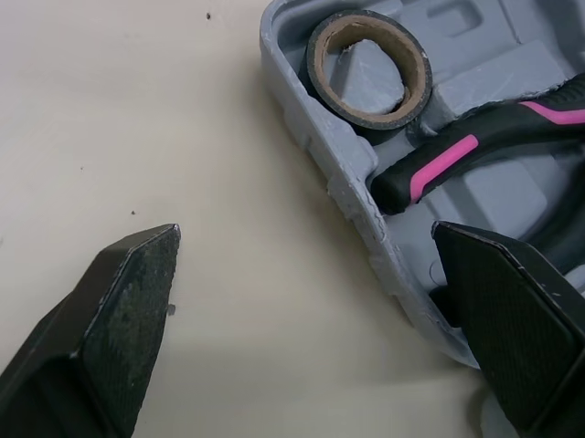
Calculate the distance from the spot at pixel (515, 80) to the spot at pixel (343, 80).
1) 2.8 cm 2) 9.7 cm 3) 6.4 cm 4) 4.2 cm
3)
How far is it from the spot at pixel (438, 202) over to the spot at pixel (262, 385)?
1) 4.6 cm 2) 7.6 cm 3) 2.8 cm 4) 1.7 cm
2)
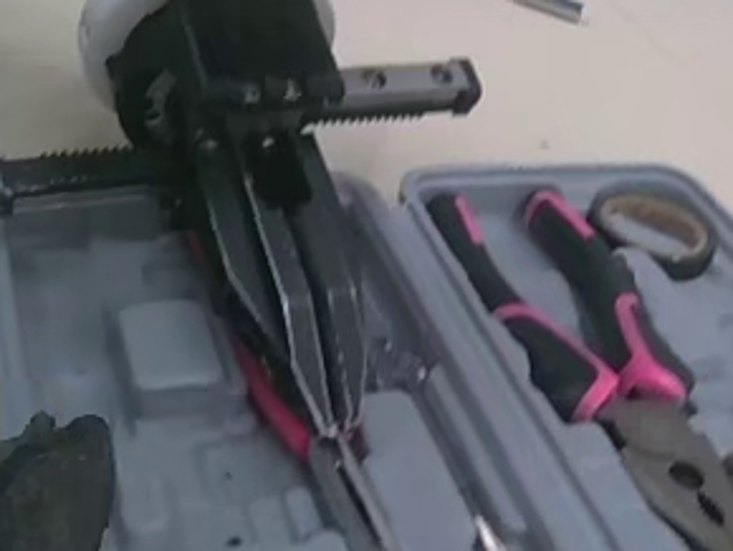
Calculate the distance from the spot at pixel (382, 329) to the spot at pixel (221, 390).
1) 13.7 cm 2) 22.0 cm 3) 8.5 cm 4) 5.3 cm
4)
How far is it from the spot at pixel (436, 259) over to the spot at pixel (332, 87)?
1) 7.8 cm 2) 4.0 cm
1)
